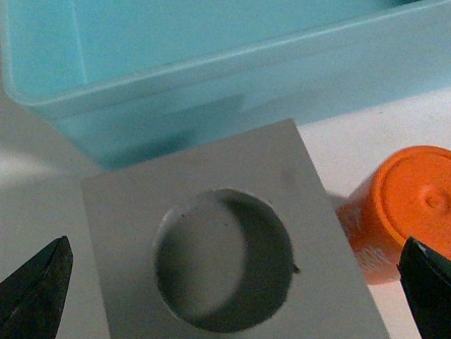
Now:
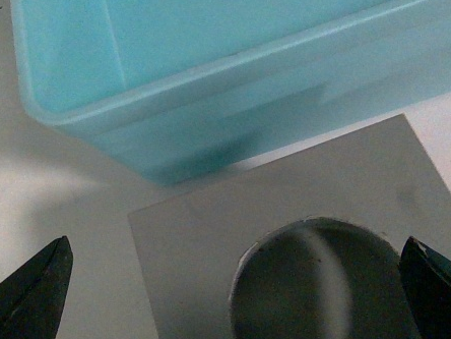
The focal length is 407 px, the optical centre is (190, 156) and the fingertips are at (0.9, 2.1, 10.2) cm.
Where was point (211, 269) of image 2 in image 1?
[142, 223]
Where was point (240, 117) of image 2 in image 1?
[178, 115]
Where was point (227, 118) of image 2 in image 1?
[167, 115]
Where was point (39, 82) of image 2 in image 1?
[18, 70]
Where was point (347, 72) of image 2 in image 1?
[262, 86]
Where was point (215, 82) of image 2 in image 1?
[160, 83]
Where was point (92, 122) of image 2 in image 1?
[59, 107]
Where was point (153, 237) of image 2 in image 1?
[100, 198]
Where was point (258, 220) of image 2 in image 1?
[180, 188]
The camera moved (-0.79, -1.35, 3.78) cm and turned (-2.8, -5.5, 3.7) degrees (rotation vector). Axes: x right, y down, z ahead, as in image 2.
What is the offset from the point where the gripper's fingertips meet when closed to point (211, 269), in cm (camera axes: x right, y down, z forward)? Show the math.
In image 1: (142, 223)
Lens distortion: small
Corrected for the turn = (142, 223) rotated by (2.8, 5.5, -3.7) degrees = (185, 204)
Shift in y = 204 − 269 = -65 px
Pixels from centre = 204 − 156 = 48 px
Depth = (focal length × move down − pixels from centre × move ahead) / shift = (407 × (-1.35) − 48 × 3.78) / (-65) = (-549.45 − 181.44) / (-65) = -730.89 / (-65) = 11.2 cm
Right of the camera = (x − centre x) × depth / focal length = (211 − 190) × 11.2 / 407 = 0.6 cm
Down from the camera = (y − centre y) × depth / focal length = (269 − 156) × 11.2 / 407 = 3.1 cm
Offset = (right, down, depth) − fingertips = (0.6, 3.1, 11.2) − (0.9, 2.1, 10.2) = (-0.3, 1.0, 1.0) cm
Would the fingertips close on that exact spot? maybe
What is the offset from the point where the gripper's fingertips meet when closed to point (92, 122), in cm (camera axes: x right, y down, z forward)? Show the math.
In image 1: (59, 107)
Lens distortion: small
Corrected for the turn = (59, 107) rotated by (2.8, 5.5, -3.7) degrees = (97, 95)
Shift in y = 95 − 122 = -27 px
Pixels from centre = 95 − 156 = -61 px
Depth = (focal length × move down − pixels from centre × move ahead) / shift = (407 × (-1.35) − (-61) × 3.78) / (-27) = (-549.45 − (-230.58)) / (-27) = -318.87 / (-27) = 11.8 cm
Right of the camera = (x − centre x) × depth / focal length = (92 − 190) × 11.8 / 407 = -2.8 cm
Down from the camera = (y − centre y) × depth / focal length = (122 − 156) × 11.8 / 407 = -1.0 cm
Offset = (right, down, depth) − fingertips = (-2.8, -1.0, 11.8) − (0.9, 2.1, 10.2) = (-3.7, -3.1, 1.6) cm
Would the fingertips close on that exact spot? no
